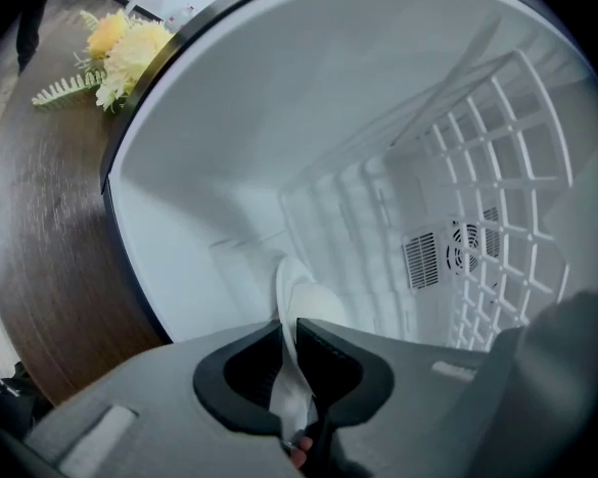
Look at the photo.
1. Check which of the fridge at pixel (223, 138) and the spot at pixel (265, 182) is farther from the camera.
the spot at pixel (265, 182)
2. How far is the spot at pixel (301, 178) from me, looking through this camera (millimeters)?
194 mm
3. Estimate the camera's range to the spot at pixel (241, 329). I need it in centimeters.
8.5 cm
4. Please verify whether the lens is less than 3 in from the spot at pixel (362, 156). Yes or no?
no
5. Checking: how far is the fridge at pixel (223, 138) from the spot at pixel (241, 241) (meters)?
0.072 m
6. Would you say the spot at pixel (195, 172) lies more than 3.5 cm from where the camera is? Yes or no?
yes
